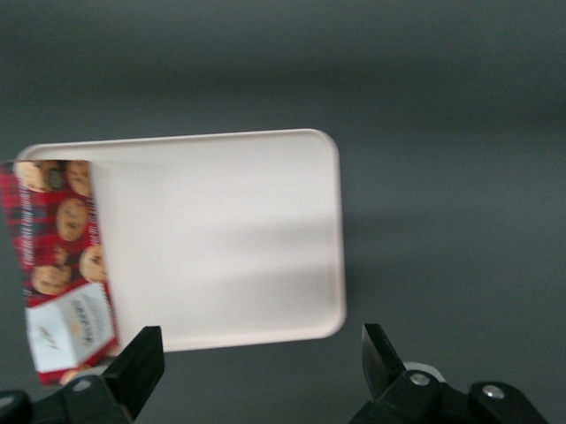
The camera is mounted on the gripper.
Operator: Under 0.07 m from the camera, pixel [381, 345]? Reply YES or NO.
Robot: NO
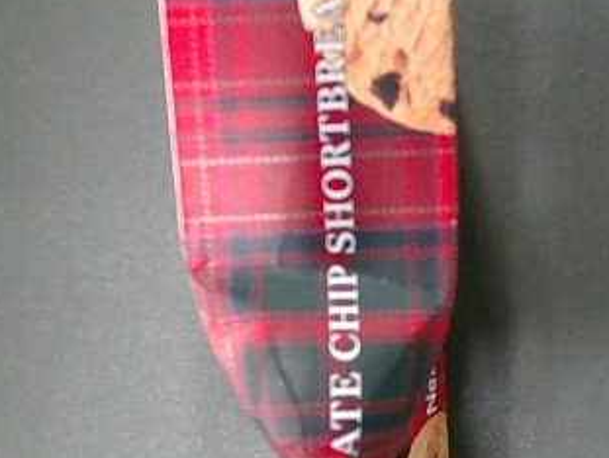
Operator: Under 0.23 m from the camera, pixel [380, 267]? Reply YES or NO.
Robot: YES
